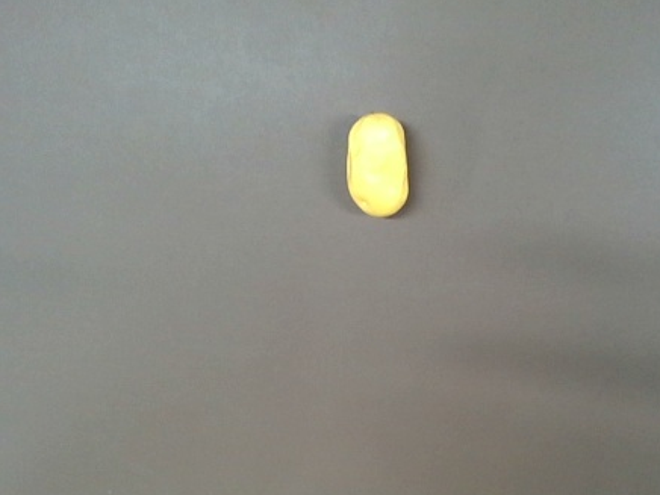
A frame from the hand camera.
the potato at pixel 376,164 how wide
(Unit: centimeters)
6cm

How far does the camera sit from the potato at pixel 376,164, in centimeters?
51cm

